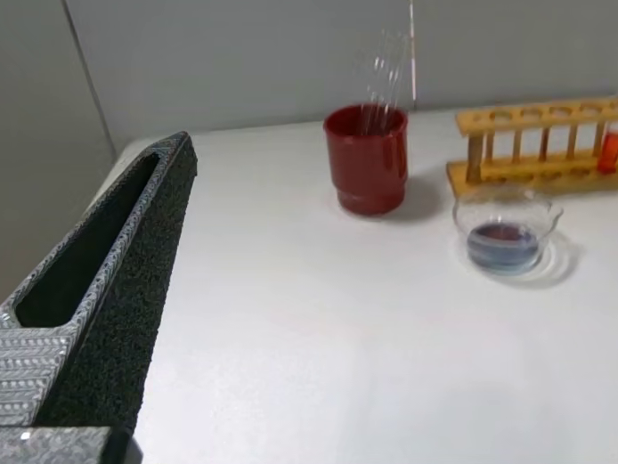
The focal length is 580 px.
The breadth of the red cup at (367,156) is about 7 centimetres.
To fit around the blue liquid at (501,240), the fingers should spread 6 centimetres.
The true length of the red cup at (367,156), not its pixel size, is 11 centimetres.
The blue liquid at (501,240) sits 51 centimetres from the camera.
